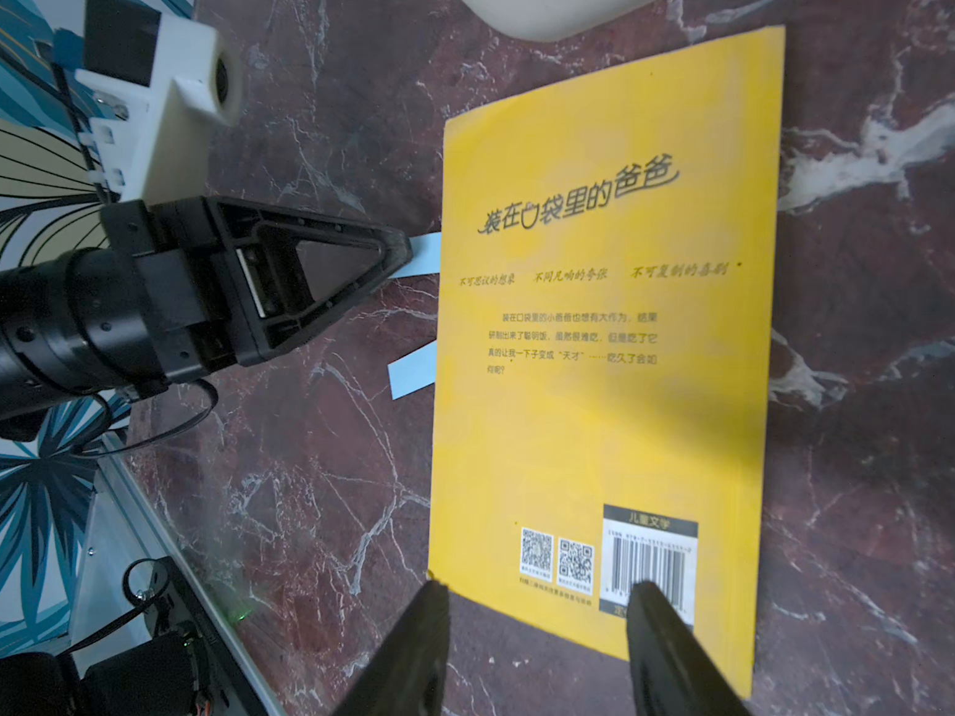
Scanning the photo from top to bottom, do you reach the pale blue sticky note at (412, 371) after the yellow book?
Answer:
yes
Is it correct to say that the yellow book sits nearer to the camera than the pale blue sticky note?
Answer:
yes
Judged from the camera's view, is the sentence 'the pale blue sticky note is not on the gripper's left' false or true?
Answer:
false
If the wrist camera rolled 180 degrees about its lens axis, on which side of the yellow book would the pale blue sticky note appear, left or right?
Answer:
right
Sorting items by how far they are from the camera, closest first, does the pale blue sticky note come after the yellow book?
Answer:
yes
